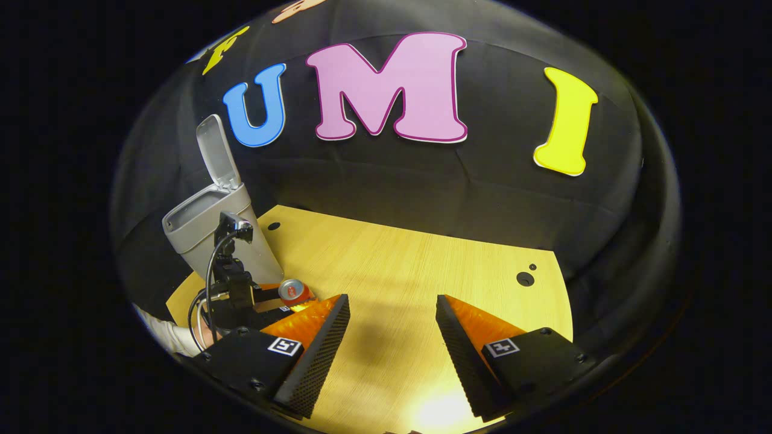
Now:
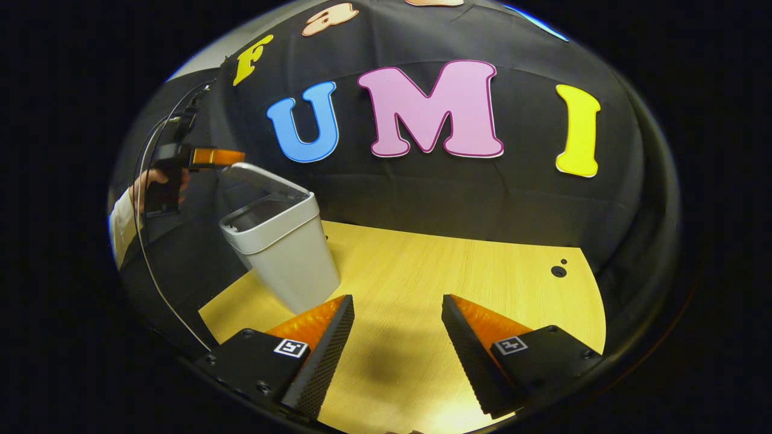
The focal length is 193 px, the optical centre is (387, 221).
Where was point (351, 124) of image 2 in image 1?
[299, 106]
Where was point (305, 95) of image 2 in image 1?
[257, 79]
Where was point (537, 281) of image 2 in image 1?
[500, 284]
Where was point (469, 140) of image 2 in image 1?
[425, 121]
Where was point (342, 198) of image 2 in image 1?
[294, 182]
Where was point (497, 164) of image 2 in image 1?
[459, 152]
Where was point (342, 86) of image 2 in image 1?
[292, 67]
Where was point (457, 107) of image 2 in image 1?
[412, 83]
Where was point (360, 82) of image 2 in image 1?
[309, 61]
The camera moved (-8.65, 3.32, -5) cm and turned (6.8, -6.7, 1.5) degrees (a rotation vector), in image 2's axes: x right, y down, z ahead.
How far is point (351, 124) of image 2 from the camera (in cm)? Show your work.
Same point in image 1: (299, 106)
Lens distortion: too large to triangulate
Depth by eye ≈ 48.1 cm
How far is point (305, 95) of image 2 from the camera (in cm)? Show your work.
Same point in image 1: (257, 79)
Lens distortion: too large to triangulate
Depth by eye ≈ 44.6 cm
